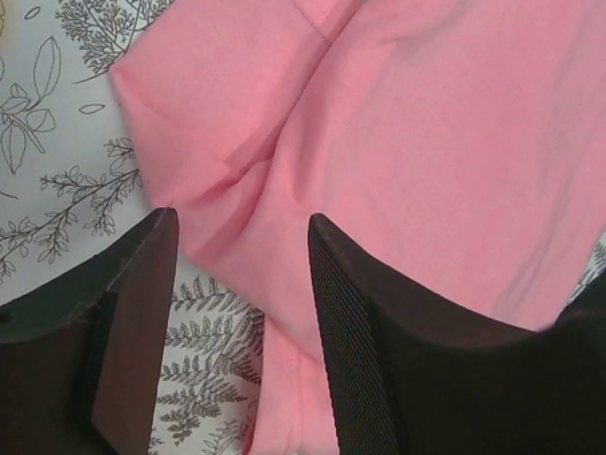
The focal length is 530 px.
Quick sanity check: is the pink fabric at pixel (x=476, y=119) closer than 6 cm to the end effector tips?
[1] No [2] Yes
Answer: [1]
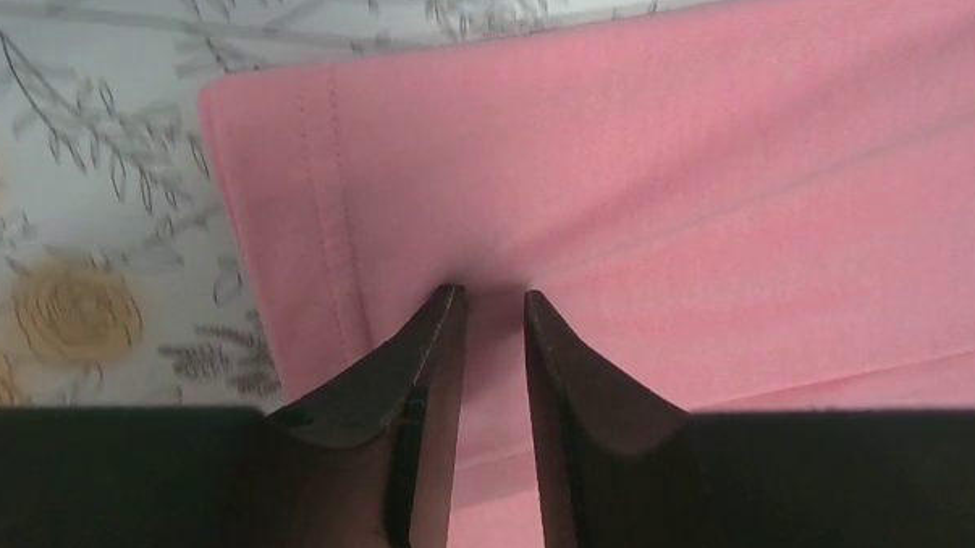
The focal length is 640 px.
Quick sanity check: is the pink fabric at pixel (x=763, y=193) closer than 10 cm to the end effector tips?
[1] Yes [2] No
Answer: [1]
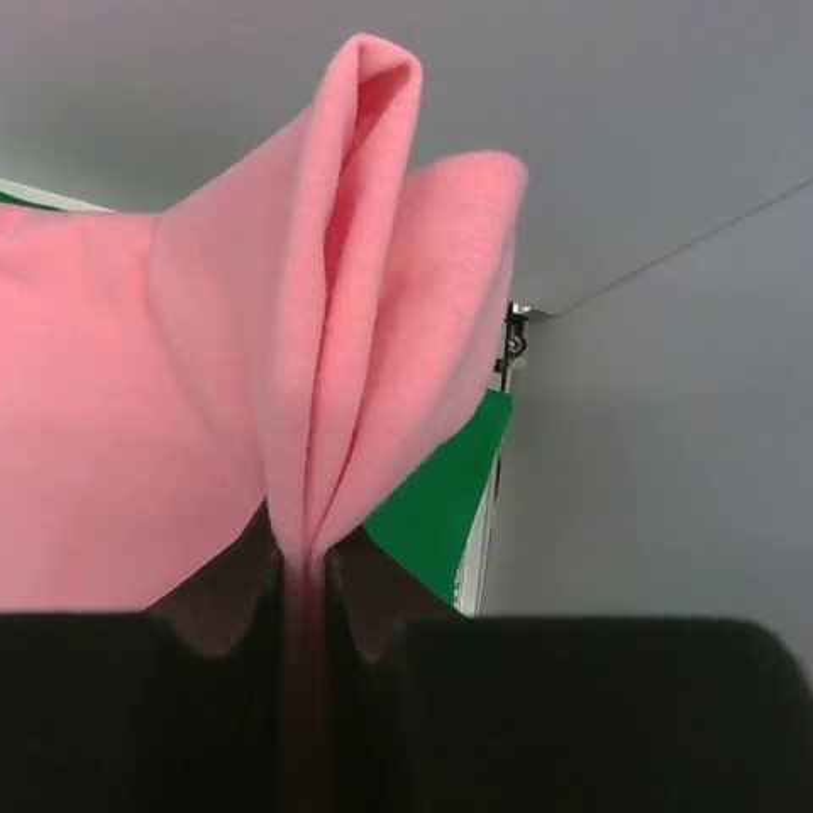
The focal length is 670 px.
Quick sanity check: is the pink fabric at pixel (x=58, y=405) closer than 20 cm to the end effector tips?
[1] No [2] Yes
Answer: [2]
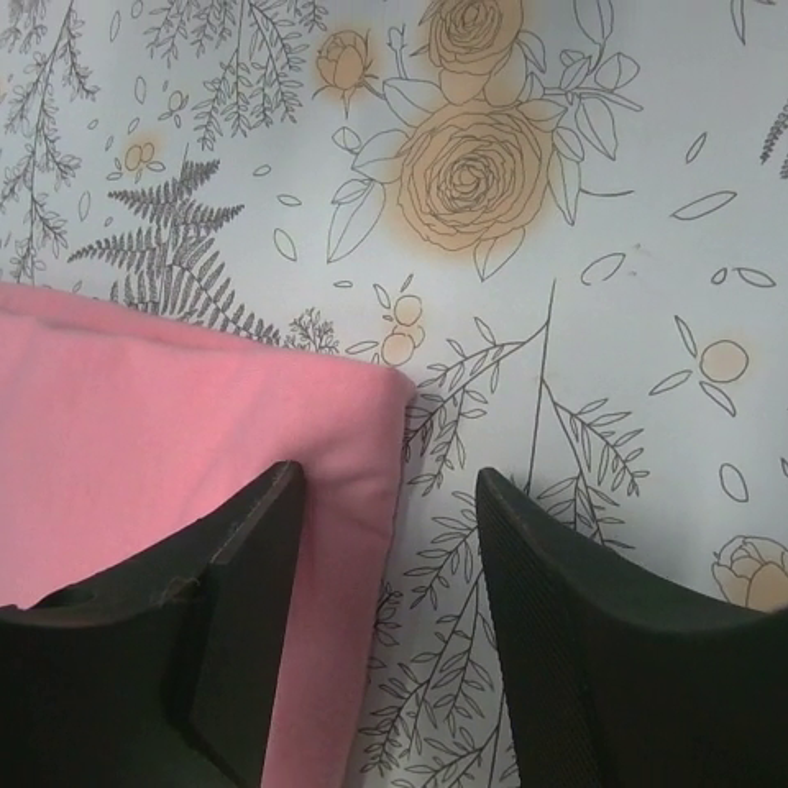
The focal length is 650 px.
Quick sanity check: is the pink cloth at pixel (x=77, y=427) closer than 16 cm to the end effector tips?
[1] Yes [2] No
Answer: [1]
